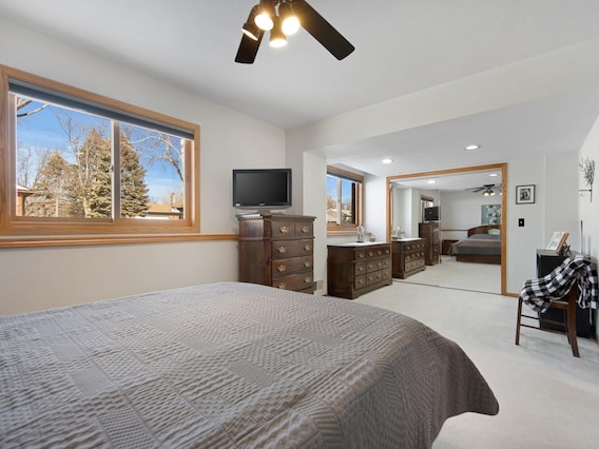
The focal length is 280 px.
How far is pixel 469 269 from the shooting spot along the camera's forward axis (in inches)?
267

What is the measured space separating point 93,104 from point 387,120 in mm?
2751

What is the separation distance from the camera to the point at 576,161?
376 centimetres

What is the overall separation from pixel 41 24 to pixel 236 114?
5.72 feet

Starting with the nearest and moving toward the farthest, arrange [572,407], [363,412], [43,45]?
[363,412] → [572,407] → [43,45]

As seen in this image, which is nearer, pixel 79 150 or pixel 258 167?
pixel 79 150

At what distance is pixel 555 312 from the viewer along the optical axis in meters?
2.78

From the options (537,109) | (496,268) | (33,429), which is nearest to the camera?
(33,429)

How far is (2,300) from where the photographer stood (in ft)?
6.15

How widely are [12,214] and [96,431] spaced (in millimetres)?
2209

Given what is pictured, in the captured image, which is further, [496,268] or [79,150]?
[496,268]

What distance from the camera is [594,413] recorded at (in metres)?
1.56

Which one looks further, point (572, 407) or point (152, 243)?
point (152, 243)

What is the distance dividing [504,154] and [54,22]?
5.03 m

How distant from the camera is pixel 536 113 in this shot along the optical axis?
2.53m

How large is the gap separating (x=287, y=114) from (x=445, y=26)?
6.35 ft

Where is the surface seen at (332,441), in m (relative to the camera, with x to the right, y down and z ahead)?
(0.07, 0.42, 0.55)

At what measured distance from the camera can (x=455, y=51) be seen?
2180 mm

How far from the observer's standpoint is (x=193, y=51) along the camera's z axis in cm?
224

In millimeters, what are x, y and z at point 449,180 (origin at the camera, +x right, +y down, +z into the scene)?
(3849, -1117, 7064)

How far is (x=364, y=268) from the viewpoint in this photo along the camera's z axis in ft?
14.2

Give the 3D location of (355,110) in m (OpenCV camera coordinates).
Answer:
(0.68, -1.37, 3.33)

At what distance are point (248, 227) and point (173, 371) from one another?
2432 millimetres
